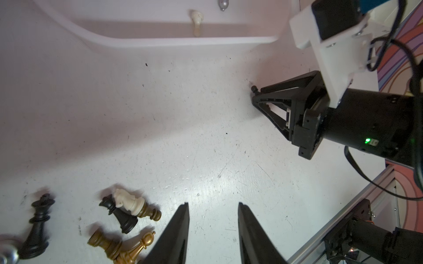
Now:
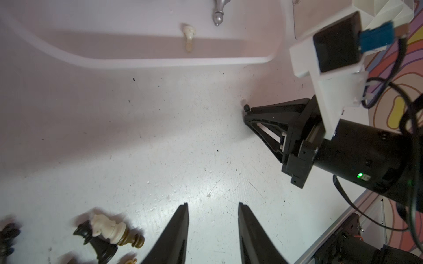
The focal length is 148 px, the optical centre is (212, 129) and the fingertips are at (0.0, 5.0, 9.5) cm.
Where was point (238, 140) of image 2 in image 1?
[246, 124]
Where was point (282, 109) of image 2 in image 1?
[289, 85]
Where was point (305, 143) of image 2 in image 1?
[308, 112]
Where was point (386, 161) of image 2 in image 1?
[394, 123]
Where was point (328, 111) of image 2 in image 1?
[331, 78]
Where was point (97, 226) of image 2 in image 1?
[119, 198]
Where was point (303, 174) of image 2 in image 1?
[309, 144]
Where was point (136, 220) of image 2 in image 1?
[153, 196]
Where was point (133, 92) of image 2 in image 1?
[146, 76]
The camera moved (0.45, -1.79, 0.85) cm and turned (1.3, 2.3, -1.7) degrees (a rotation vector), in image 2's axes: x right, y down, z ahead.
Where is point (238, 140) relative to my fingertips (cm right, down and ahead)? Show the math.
Match in image 1: (246, 124)
Lens distortion: small
Without the rotation = (246, 124) rotated by (-1.3, -2.3, 1.7) degrees = (240, 128)
Shift in y = 128 - 140 = -12 px
Pixels from centre = 128 - 129 = -1 px
Depth = (focal length * move down - pixels from centre * move ahead) / shift = (148 * (-1.79) - (-1) * 0.85) / (-12) = (-264.92 - (-0.85)) / (-12) = -264.07 / (-12) = 22.0 cm
Right of the camera = (x - centre x) * depth / focal length = (238 - 212) * 22.0 / 148 = 3.9 cm
Down from the camera = (y - centre y) * depth / focal length = (140 - 129) * 22.0 / 148 = 1.6 cm
From the fingertips = (right, down, depth) - fingertips = (3.9, 1.6, 22.0) - (0.0, 5.0, 9.5) = (3.9, -3.4, 12.5) cm
Between the fingers? no
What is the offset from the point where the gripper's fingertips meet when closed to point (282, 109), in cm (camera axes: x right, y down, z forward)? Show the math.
Match in image 1: (289, 85)
Lens distortion: small, but non-square pixels can throw off triangulation
Depth ~ 20.0 cm
Right of the camera ~ 9.5 cm
Down from the camera ~ -2.5 cm
From the fingertips = (right, down, depth) - fingertips = (9.5, -2.5, 20.0) - (0.0, 5.0, 9.5) = (9.5, -7.5, 10.5) cm
Between the fingers? no
